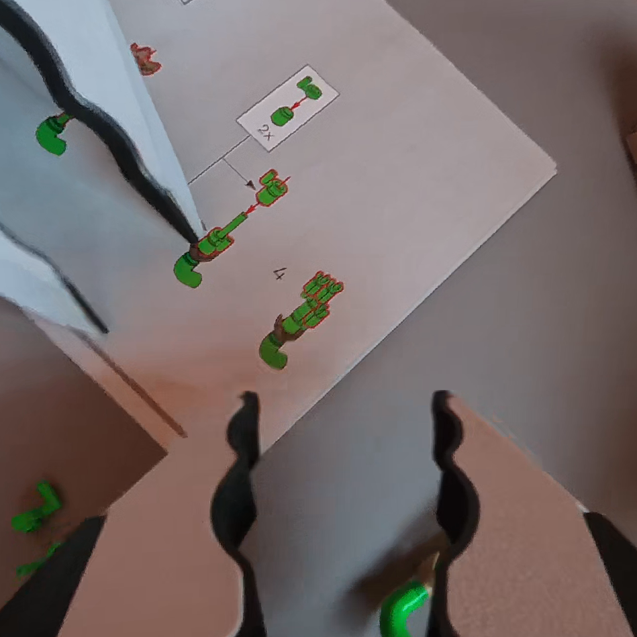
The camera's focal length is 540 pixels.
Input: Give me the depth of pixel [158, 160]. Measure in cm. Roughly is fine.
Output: I'd estimate 17 cm.
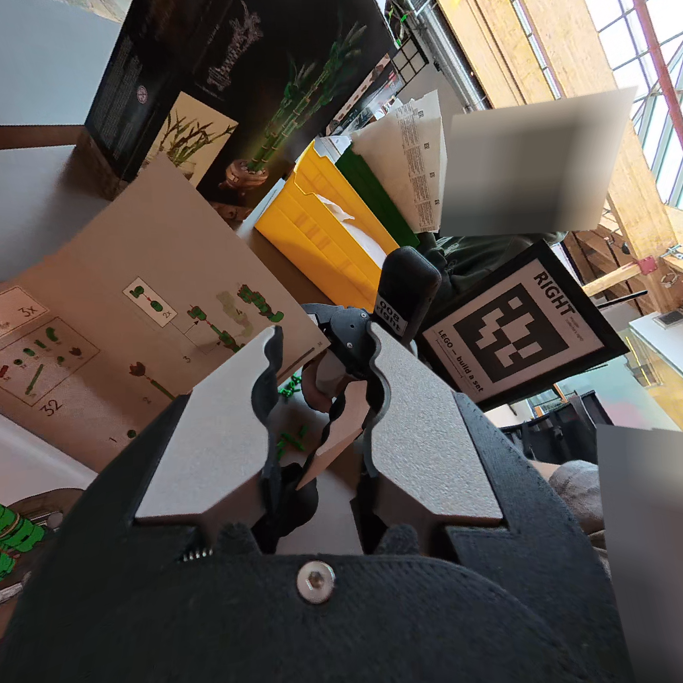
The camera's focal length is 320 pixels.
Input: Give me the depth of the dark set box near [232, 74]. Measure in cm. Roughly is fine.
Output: I'd estimate 27 cm.
